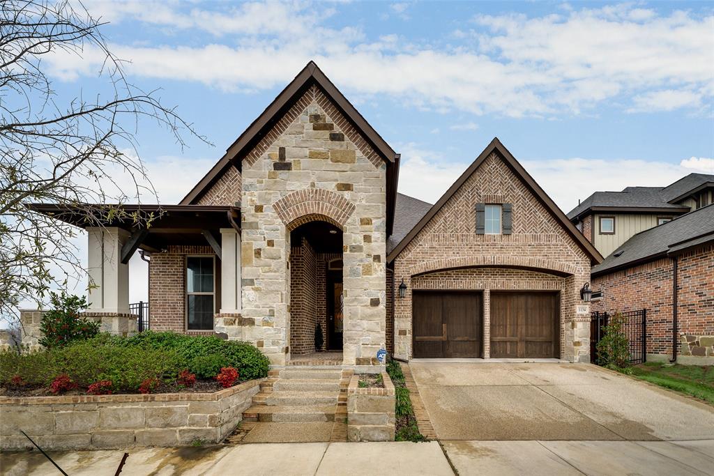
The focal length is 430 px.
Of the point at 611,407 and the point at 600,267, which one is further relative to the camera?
the point at 600,267

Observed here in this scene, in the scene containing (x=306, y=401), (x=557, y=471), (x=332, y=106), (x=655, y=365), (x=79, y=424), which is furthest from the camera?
(x=655, y=365)

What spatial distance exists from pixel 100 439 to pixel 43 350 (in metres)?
3.65

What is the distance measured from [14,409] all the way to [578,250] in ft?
46.2

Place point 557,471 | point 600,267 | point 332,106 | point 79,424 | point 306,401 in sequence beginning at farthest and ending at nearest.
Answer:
point 600,267 → point 332,106 → point 306,401 → point 79,424 → point 557,471

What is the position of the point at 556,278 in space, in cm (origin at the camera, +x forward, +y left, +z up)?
(1378, -641, -130)

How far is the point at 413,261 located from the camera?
43.9ft

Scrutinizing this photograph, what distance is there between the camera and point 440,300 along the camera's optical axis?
13.9 metres

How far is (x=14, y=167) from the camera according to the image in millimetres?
3670

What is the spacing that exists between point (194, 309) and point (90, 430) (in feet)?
21.0

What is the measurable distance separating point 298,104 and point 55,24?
5.97 m

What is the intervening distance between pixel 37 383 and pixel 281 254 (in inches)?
182

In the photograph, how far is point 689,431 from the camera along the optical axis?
7.19 metres

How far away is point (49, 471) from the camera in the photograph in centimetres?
552

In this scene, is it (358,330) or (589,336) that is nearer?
(358,330)

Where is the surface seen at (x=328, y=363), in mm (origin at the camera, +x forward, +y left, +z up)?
(9109, 614, -2662)

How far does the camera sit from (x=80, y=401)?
20.8 feet

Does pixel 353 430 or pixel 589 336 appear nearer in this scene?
pixel 353 430

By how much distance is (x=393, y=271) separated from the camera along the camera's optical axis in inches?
527

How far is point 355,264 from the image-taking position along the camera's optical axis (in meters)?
9.03

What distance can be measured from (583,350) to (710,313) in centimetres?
333

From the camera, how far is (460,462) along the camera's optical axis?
555 cm

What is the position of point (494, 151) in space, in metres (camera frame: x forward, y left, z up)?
(13.70, -4.39, 2.76)
